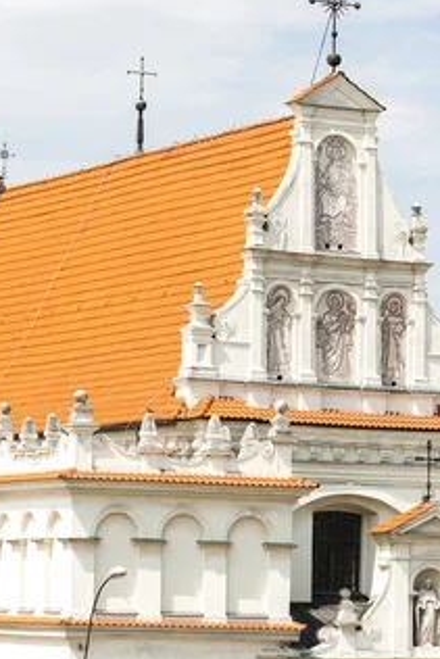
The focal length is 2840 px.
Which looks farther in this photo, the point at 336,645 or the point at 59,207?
the point at 59,207

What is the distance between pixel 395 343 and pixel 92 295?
8160 mm

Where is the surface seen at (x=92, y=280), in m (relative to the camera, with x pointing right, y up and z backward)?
(-3.03, 1.17, -67.78)

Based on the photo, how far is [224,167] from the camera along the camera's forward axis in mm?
65433

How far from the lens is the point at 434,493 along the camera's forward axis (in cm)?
6226

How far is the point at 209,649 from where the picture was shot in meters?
56.4

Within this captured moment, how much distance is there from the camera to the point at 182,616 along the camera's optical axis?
56334 millimetres

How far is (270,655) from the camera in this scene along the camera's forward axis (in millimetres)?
56693

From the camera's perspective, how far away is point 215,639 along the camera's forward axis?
56.4 metres

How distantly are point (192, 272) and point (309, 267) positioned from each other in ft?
9.99

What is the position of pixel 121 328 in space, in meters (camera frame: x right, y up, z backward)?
(-2.23, 0.02, -64.51)

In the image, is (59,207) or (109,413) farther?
(59,207)

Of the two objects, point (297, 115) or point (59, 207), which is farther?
point (59, 207)

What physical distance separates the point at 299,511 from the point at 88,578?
6721 mm

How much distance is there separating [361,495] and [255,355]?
383 centimetres

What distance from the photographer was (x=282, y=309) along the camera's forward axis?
202 feet

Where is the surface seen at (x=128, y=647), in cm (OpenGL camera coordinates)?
(-180, -625, -5574)

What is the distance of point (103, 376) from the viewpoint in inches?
2501

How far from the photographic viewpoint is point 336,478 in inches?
2402

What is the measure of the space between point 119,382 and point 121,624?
839 centimetres

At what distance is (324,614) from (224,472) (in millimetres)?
4942
